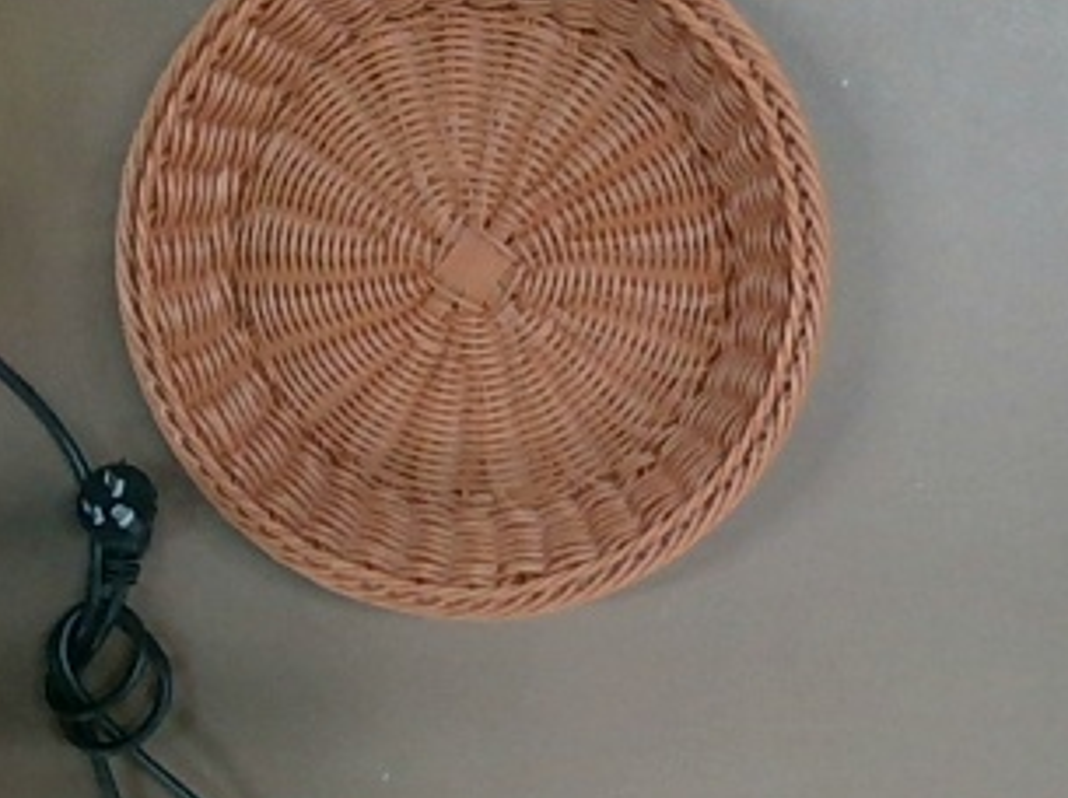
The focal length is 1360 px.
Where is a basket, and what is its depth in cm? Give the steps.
Pixel: (474, 215)
Edge pixels: (120, 255), (828, 255)
Apparent span = 828 - 120 = 708 px
Actual span: about 28.8 cm
Distance = focal length * actual span / apparent span = 1360 * 28.8 / 708 = 55.3 cm
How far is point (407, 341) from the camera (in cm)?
60.2
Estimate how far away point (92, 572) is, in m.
0.631
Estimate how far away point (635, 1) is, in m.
0.539
